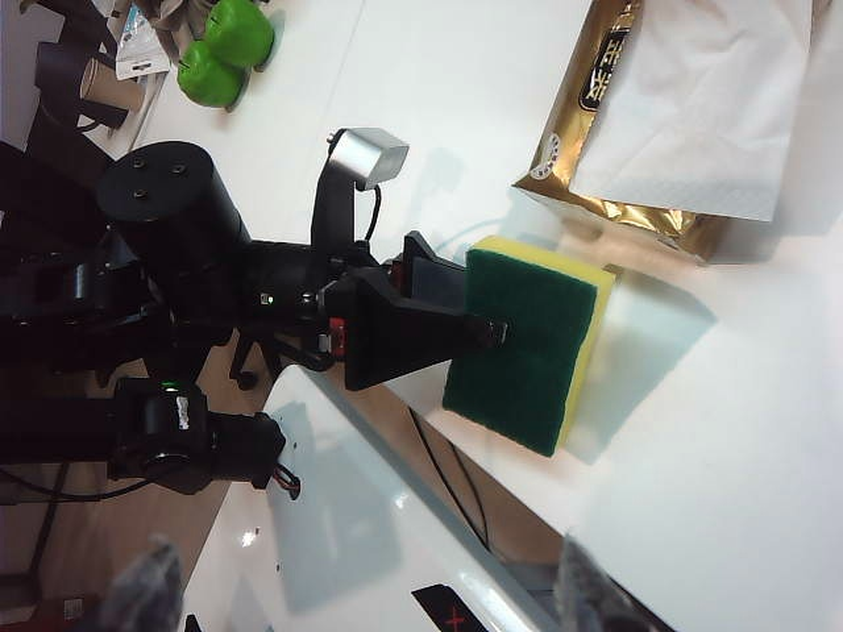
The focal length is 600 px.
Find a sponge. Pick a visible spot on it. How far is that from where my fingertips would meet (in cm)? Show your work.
Where the fingertips would meet: at (373, 547), depth: about 9.6 cm
Sponge: at (516, 387), depth: about 33.3 cm
Forward = object depth - fingertip depth = 33.3 - 9.6 = 23.7 cm
Right of the fingertips: about 5.8 cm
Down from the fingertips: about 0.4 cm
Distance = sqrt(forward^2 + right^2 + down^2) = sqrt(23.7^2 + 5.8^2 + 0.4^2) = 24.4 cm
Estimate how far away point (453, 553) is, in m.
0.40
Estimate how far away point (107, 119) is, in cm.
131.9
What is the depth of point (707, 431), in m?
0.29
